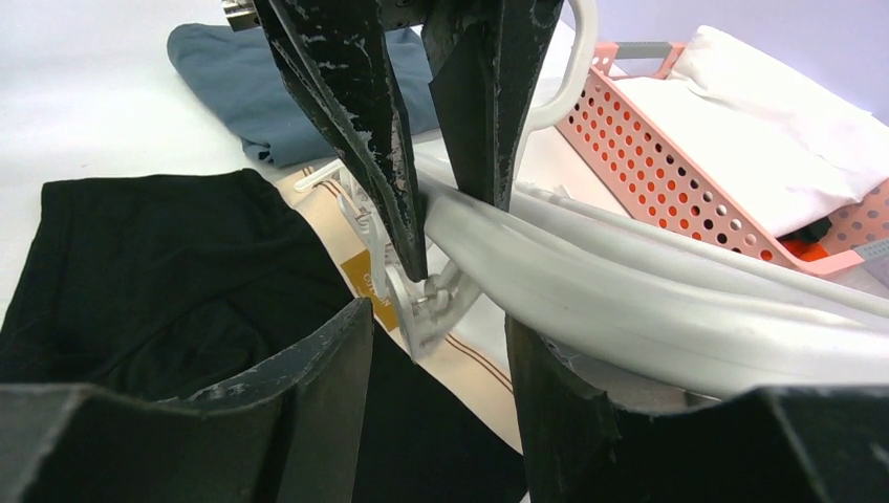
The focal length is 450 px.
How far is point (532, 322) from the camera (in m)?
0.09
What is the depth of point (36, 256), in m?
0.28
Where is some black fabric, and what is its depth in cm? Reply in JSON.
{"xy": [180, 280], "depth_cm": 28.0}
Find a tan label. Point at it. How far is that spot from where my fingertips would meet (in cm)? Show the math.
Where the fingertips would meet: pixel (437, 304), depth ≈ 15.0 cm
Tan label: pixel (356, 266), depth ≈ 30.9 cm
Ahead = object depth − fingertip depth = 30.9 − 15.0 = 15.9 cm
Right of the fingertips ≈ -5.6 cm
Down from the fingertips ≈ -0.8 cm
Straight-line distance = √(ahead² + right² + down²) = √(15.9² + (-5.6)² + (-0.8)²) = 16.9 cm
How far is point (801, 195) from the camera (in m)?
0.38
